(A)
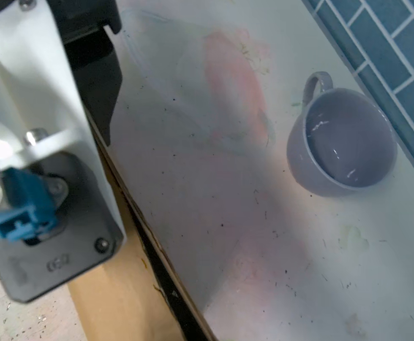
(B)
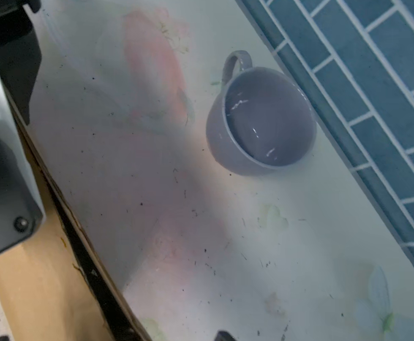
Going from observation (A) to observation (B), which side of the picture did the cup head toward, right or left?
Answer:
left
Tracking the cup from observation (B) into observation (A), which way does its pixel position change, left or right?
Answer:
right
